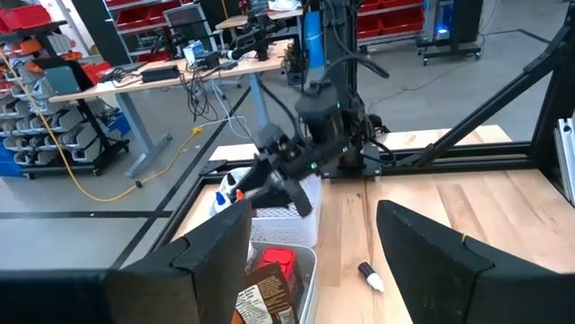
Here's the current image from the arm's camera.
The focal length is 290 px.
range to the blue cap from gripper tips: 40.4 cm
